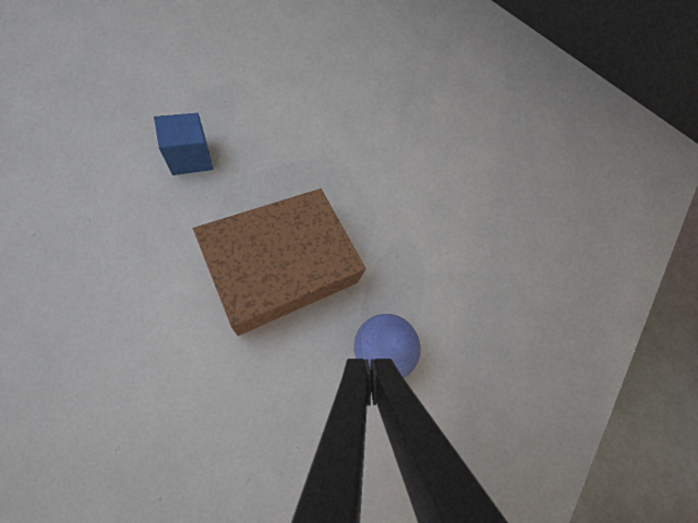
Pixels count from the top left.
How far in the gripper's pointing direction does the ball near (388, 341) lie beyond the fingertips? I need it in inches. 3.3 in
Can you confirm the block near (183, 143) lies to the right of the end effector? no
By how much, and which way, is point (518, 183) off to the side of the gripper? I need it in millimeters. 204 mm to the right
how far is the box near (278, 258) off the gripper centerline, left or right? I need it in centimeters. 6.4 cm to the left
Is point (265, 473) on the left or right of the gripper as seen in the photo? left
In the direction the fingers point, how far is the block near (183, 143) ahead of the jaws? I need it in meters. 0.150 m
